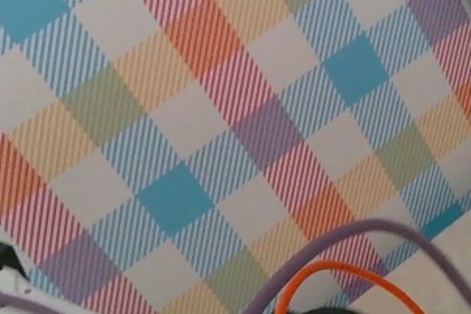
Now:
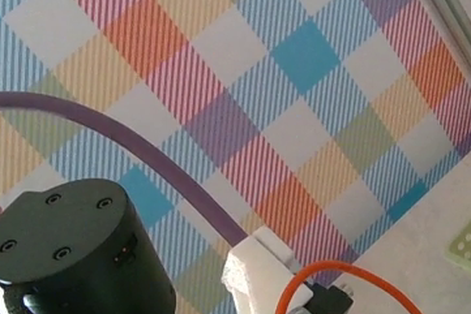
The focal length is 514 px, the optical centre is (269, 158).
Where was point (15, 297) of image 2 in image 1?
moved
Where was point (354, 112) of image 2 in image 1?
[397, 129]
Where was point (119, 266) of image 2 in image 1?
moved
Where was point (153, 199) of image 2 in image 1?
[195, 197]
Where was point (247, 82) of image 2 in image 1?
[296, 90]
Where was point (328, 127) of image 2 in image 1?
[371, 140]
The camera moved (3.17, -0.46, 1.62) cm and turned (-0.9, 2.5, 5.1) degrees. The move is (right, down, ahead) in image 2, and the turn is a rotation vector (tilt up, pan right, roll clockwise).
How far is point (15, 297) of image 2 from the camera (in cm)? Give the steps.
Match in image 1: it moved, so can't triangulate
Depth ≈ 18.3 cm
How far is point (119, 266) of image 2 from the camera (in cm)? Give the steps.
Match in image 1: it moved, so can't triangulate
Depth ≈ 19.0 cm
